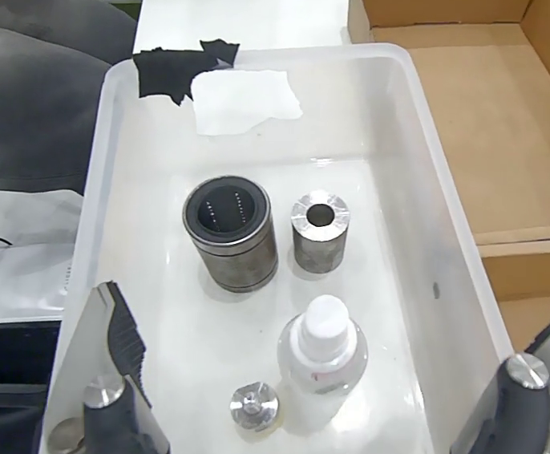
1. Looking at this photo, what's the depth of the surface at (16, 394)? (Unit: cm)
The range from the camera to the surface at (16, 394) is 56.8 centimeters.
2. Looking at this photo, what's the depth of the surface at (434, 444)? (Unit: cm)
The range from the camera to the surface at (434, 444) is 21.5 centimeters.
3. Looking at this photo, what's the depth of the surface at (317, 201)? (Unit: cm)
The range from the camera to the surface at (317, 201) is 25.5 centimeters.
